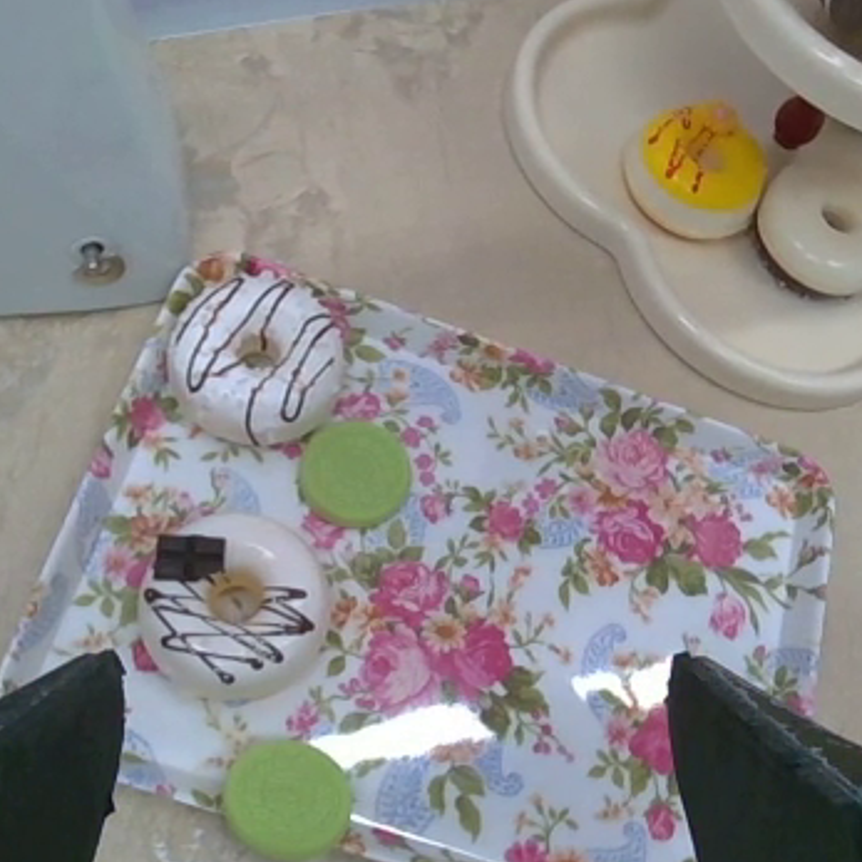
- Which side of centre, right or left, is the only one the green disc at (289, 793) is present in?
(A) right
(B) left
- B
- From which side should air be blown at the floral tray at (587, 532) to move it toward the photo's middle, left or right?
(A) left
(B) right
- B
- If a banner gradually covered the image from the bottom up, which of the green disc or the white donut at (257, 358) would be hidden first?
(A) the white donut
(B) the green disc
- B
